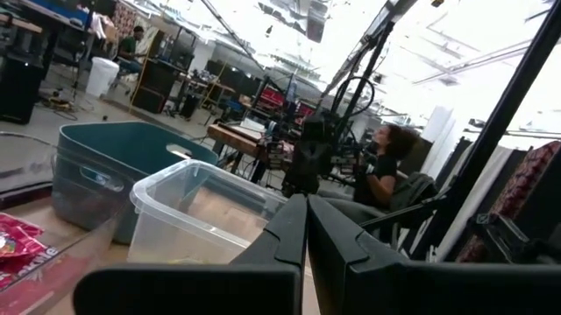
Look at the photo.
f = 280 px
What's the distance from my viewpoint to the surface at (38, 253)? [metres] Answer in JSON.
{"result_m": 0.283}
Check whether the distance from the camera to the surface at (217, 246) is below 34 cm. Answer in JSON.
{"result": true}
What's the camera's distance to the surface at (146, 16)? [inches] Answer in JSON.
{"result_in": 191.3}
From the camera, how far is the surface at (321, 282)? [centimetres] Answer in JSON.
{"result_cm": 8.2}
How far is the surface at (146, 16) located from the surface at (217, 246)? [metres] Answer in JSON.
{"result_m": 5.757}
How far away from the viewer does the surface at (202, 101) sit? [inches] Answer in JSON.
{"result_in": 209.1}
